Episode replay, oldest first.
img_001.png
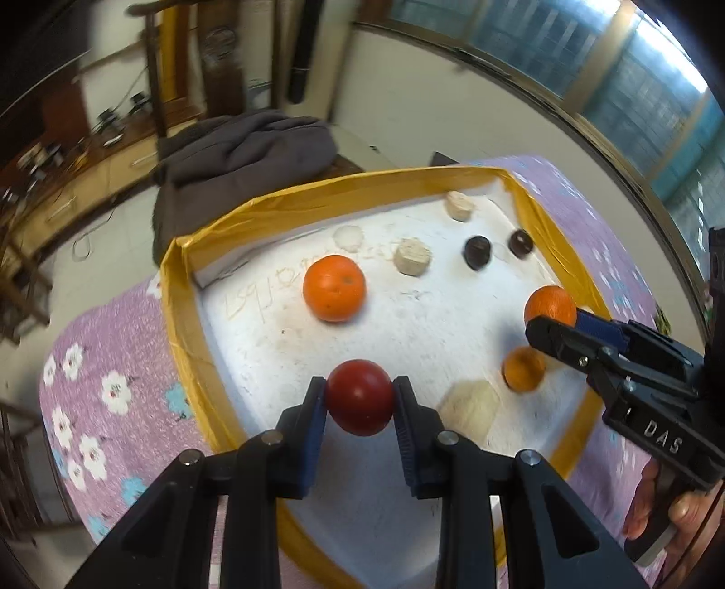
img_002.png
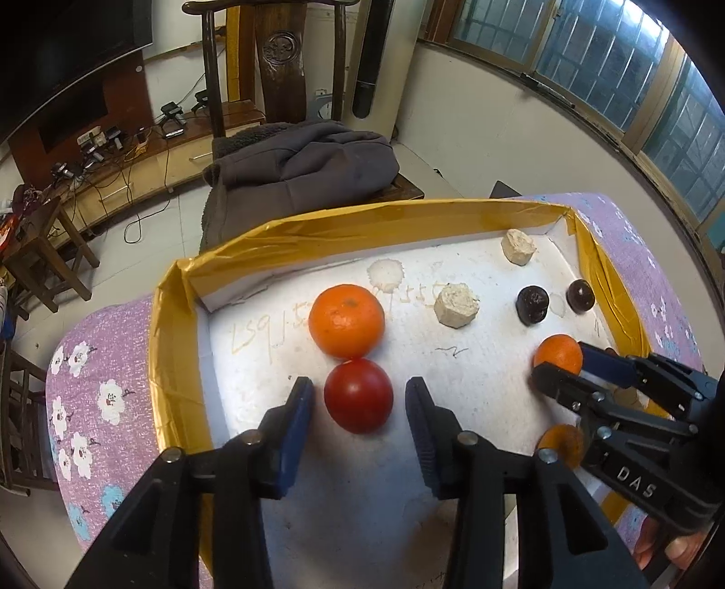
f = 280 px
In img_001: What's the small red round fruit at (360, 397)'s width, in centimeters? 2.7 centimeters
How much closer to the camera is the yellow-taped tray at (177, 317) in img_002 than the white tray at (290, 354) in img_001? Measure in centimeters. 4.1 centimeters
